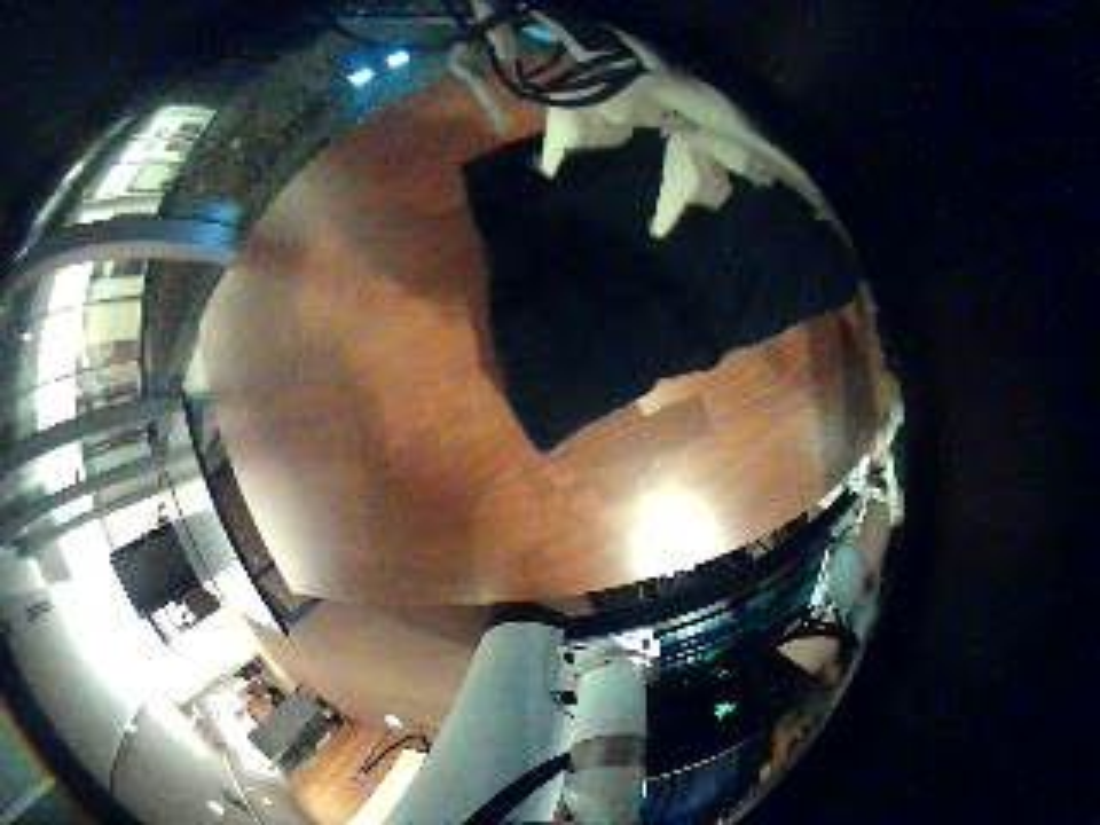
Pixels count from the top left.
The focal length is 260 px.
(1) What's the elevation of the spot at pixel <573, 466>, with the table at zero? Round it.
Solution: Its height is 0 cm.
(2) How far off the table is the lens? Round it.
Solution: It's 19 cm up.
